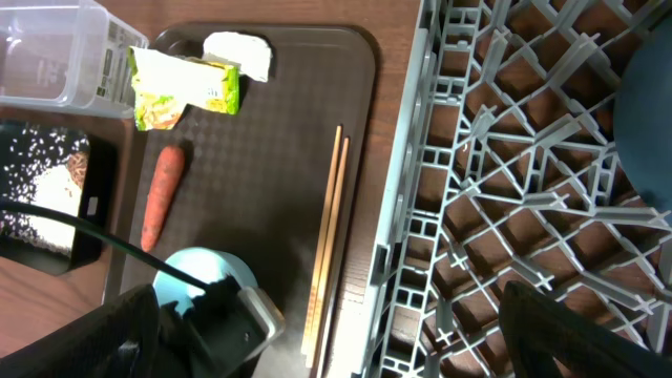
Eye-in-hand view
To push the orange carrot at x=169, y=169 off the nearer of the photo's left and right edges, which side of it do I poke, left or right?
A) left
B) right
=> B
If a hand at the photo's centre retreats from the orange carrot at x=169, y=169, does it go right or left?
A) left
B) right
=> B
